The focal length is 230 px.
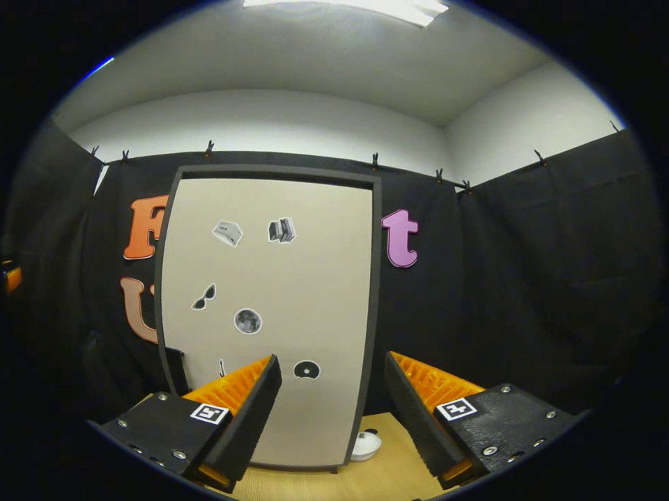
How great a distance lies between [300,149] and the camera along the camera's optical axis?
149.6cm

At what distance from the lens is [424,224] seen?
44.88 inches

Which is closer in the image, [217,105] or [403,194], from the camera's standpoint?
[403,194]

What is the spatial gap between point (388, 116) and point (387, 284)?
181.9 centimetres

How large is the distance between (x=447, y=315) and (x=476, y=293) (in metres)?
0.209

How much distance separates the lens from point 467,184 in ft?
3.962

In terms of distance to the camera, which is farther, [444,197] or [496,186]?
[444,197]

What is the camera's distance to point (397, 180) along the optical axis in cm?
117.1

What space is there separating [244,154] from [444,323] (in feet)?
5.031

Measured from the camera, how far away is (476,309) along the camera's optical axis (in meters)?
0.965

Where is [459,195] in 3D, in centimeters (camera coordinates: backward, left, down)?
(-125.1, -81.6, -41.3)

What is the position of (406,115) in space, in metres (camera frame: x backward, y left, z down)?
(-1.836, -0.759, -1.608)

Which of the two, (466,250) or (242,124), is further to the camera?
(242,124)

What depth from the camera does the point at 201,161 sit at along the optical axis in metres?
1.022

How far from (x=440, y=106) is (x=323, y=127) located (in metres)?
1.252

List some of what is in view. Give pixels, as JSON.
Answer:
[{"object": "cabinet", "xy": [271, 277]}]

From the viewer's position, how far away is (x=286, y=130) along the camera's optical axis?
1.499 metres

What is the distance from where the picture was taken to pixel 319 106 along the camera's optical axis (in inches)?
63.24
